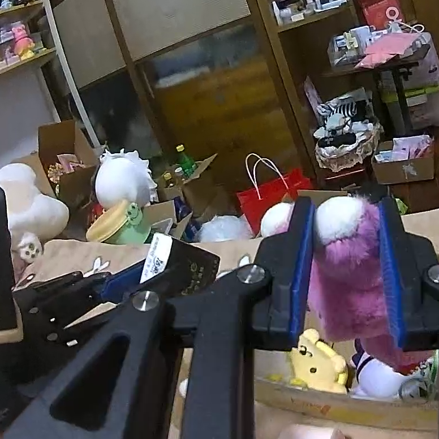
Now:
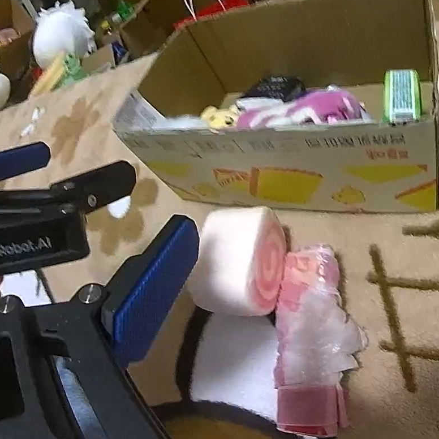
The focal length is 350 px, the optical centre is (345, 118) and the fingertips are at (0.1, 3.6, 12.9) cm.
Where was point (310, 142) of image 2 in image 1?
[380, 403]
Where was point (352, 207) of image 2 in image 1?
[406, 427]
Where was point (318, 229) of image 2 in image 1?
out of view
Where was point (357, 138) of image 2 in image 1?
[416, 405]
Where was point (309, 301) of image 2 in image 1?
out of view
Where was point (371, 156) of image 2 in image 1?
[425, 411]
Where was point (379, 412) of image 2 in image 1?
out of view
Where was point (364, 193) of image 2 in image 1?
[417, 422]
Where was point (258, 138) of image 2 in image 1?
[335, 397]
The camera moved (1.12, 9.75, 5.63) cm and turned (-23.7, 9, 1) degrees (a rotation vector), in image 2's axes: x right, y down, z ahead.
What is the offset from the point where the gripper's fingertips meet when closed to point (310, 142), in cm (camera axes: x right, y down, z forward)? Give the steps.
Same point in image 1: (380, 403)
Lens distortion: too large to triangulate
Estimated depth ~ 19.8 cm
Right of the camera = (x - centre x) * depth / focal length = (310 - 345) * 19.8 / 350 = -2.0 cm
Down from the camera = (y - centre y) * depth / focal length = (142 - 118) * 19.8 / 350 = 1.4 cm
Offset = (right, down, depth) - fingertips = (-2.0, 1.4, 19.8) - (0.1, 3.6, 12.9) = (-2.1, -2.2, 6.9) cm
Between the fingers? no
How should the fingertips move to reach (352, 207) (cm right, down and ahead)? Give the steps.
Same point in image 1: (406, 427)
Lens distortion: too large to triangulate
Estimated depth ~ 26.1 cm
Right of the camera ~ 0.5 cm
Down from the camera ~ 6.8 cm
Offset = (right, down, depth) - fingertips = (0.5, 6.8, 26.1) - (0.1, 3.6, 12.9) = (0.4, 3.2, 13.2) cm
Between the fingers? no
